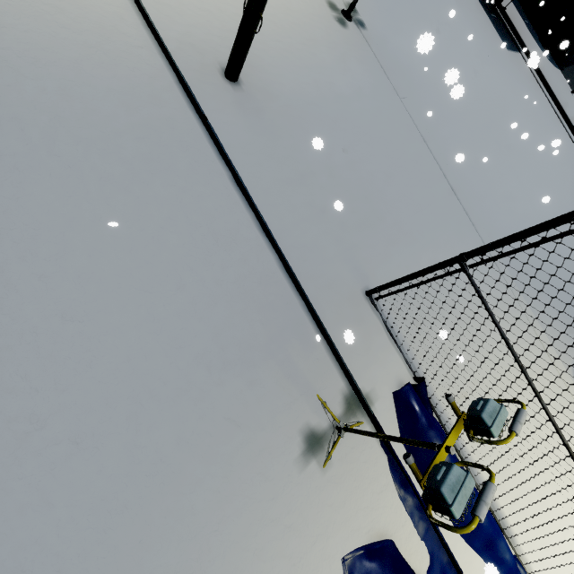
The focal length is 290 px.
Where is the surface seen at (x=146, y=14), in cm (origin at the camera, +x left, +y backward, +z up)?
(187, -382, 362)

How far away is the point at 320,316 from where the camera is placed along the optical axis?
3707 millimetres

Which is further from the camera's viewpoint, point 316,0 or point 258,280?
point 316,0

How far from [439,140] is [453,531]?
27.7ft

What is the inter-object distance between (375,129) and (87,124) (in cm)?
484

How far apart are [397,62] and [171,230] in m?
8.17

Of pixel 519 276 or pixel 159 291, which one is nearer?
pixel 159 291

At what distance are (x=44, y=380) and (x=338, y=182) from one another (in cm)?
438

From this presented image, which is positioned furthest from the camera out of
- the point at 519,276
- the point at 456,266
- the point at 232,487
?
the point at 519,276

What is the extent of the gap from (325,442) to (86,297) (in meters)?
2.99

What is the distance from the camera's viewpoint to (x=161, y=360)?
282 cm

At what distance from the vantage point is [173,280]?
3092 millimetres

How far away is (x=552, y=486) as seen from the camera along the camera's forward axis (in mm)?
5059

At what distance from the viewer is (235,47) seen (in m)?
3.75

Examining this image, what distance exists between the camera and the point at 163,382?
277cm

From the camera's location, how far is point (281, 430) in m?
3.18

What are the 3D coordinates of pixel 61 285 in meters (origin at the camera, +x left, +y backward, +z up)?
(2.05, -2.61, 0.01)

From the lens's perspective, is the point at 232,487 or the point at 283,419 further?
the point at 283,419

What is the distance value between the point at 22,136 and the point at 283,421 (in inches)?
155

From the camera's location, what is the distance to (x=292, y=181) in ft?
13.6

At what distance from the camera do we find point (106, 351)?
2.62 m

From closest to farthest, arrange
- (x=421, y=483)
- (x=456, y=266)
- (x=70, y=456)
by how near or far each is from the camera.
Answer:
1. (x=421, y=483)
2. (x=70, y=456)
3. (x=456, y=266)

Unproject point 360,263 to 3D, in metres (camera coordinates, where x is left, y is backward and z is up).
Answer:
(-1.11, -4.34, 0.36)
